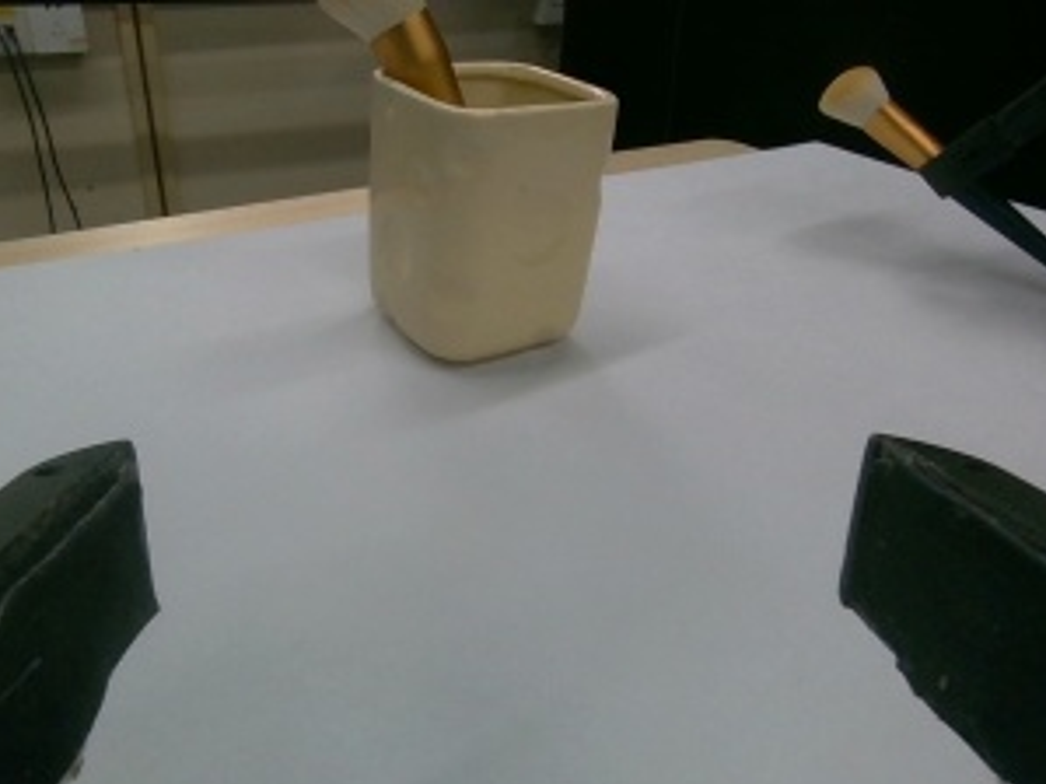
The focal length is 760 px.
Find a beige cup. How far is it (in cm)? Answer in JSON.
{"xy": [488, 166], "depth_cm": 27.8}
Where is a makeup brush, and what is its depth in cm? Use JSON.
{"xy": [418, 61], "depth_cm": 29.8}
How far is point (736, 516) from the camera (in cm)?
26.2
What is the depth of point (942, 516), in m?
0.077
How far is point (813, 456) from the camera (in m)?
0.293
